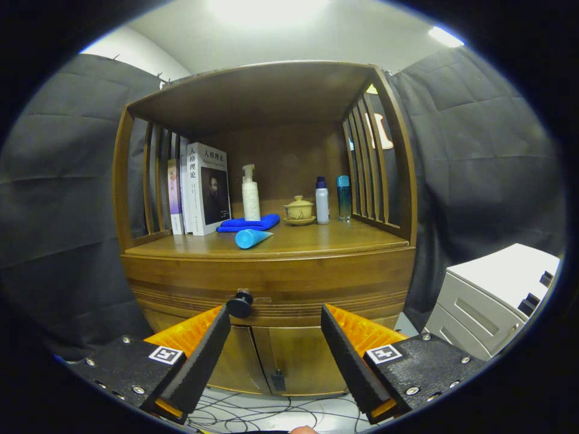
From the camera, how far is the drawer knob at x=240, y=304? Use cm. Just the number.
23.8
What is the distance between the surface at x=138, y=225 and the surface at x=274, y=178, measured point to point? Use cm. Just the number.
74.6
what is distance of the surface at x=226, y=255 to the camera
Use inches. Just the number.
10.9
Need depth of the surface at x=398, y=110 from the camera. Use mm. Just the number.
239
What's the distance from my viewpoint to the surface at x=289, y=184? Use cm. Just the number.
61.2
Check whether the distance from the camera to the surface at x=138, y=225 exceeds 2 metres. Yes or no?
no
